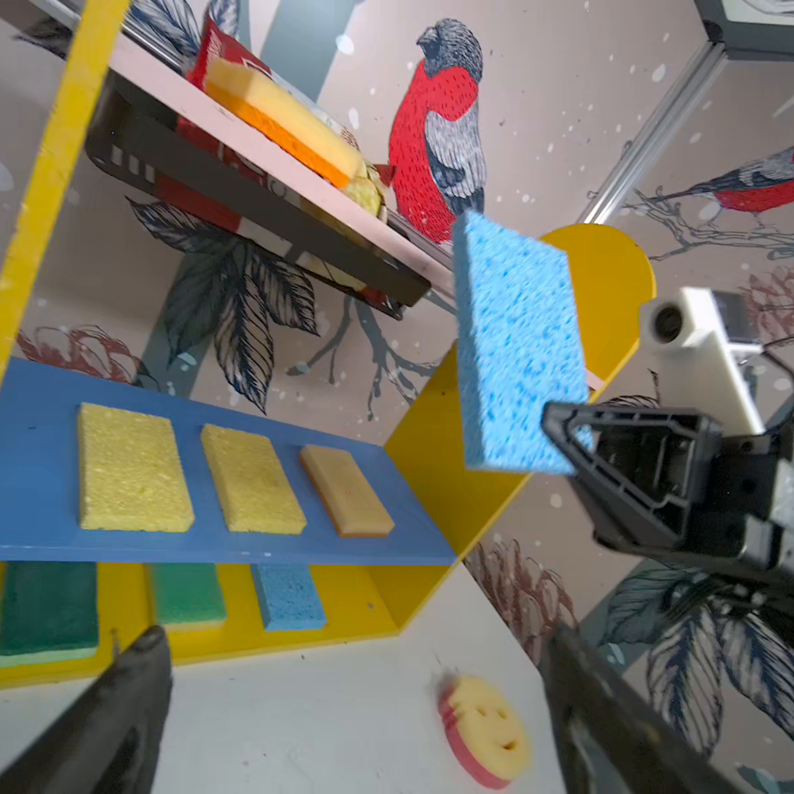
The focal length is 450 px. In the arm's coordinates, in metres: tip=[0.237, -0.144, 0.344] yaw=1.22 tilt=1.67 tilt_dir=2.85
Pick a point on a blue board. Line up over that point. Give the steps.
Blue board: pixel (32, 448)
Where the gripper would land: below the picture
Error right in the picture ≈ -0.168 m
Error up in the picture ≈ 0.228 m
Picture right, in the arm's axes = (cos(yaw), sin(yaw)) = (cos(1.22), sin(1.22)) = (0.344, 0.939)
Picture up, in the arm's axes = (-sin(yaw), cos(yaw)) = (-0.939, 0.344)
Move = error right · picture right + error up · picture up = -0.168 · (0.344, 0.939) + 0.228 · (-0.939, 0.344) = (-0.272, -0.079) m
Goal = tip + move = (0.237, -0.144) + (-0.272, -0.079) = (-0.035, -0.223) m
Distance to move = √((-0.272)² + (-0.079)²) = 0.283 m
Lined up already (within 0.02 m)? 0.283 ≥ 0.02, so no
